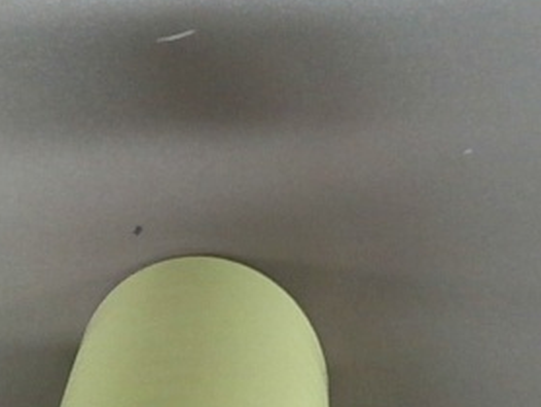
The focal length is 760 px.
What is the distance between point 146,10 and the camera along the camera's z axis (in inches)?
7.20

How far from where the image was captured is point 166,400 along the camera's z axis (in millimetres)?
141

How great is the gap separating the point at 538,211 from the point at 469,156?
2.3 cm

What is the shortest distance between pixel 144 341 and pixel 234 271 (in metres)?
0.038

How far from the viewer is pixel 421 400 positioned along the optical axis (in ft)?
0.683

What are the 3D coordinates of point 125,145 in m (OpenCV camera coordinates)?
(-0.037, -0.015, 0.190)

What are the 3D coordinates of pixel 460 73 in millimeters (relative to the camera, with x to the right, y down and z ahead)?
(47, -32, 189)

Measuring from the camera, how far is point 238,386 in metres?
0.148

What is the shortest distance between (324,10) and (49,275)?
98 mm

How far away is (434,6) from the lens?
185mm

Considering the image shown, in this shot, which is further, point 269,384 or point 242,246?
point 242,246

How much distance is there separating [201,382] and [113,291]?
5.8cm

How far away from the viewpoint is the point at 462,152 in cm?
19.3

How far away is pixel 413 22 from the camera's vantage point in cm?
18.6

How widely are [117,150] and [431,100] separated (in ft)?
0.261

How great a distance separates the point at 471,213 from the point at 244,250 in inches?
2.34

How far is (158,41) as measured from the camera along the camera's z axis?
7.27 inches

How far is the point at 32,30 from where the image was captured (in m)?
0.183

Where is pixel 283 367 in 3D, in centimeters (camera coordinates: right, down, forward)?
(0.3, 3.6, 16.3)

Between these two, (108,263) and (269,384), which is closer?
(269,384)
